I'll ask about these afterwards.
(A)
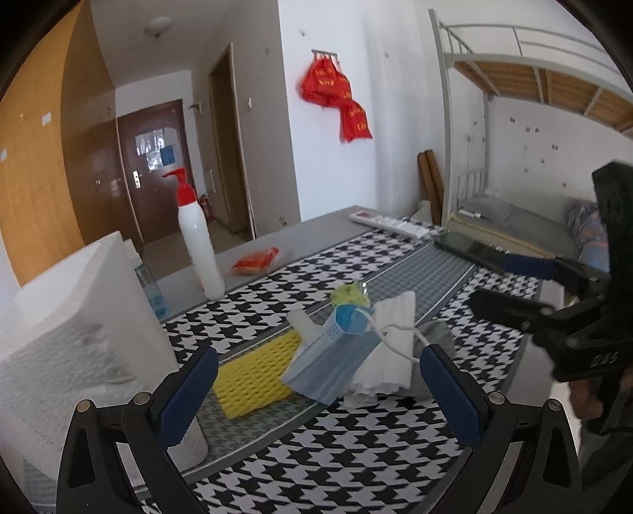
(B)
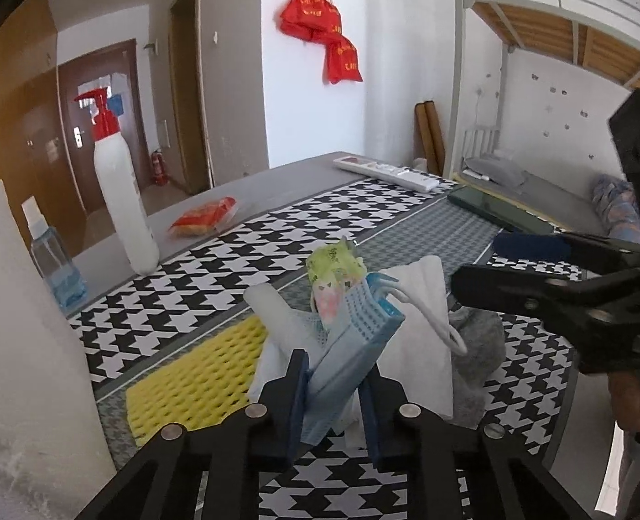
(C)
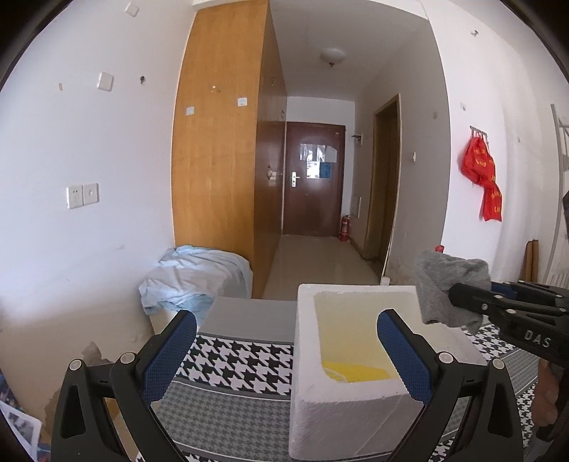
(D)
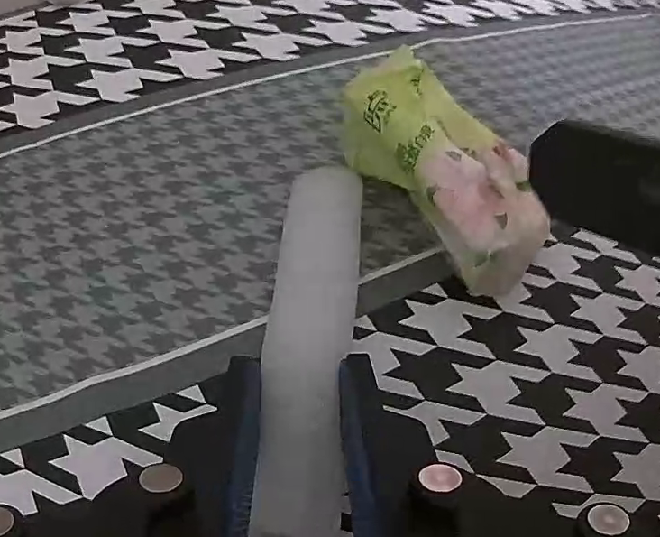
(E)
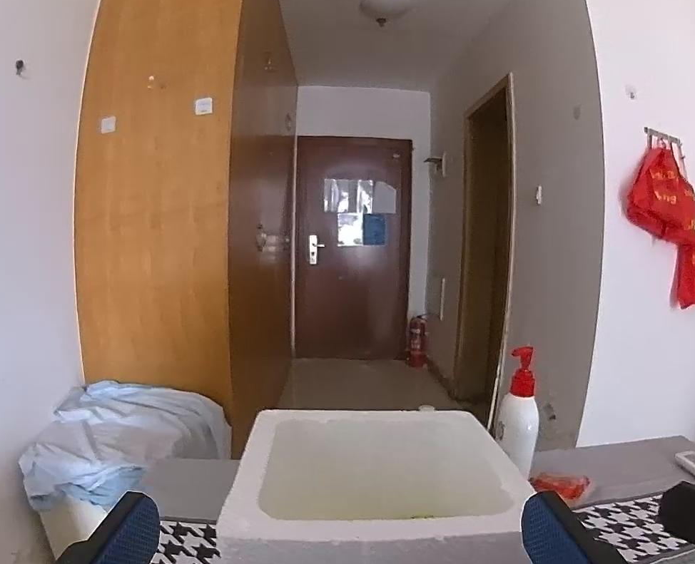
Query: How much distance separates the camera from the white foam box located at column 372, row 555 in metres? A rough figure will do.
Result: approximately 0.18 metres
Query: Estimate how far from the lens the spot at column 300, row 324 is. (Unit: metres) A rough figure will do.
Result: approximately 3.94 metres
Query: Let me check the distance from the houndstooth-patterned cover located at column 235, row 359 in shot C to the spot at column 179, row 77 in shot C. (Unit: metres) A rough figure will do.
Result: approximately 1.68 metres
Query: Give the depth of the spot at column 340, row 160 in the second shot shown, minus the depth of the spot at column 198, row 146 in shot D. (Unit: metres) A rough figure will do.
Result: 0.30 metres
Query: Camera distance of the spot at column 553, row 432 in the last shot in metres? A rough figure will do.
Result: approximately 1.59 metres
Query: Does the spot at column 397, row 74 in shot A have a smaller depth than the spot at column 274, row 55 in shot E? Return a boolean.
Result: true
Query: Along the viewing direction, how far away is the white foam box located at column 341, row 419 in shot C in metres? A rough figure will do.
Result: approximately 0.12 metres
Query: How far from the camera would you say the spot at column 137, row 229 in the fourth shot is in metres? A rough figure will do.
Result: approximately 0.16 metres
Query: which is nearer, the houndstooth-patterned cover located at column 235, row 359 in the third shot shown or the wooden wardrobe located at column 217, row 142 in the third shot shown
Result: the houndstooth-patterned cover
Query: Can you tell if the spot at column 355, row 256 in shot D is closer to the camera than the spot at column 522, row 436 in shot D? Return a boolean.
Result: false
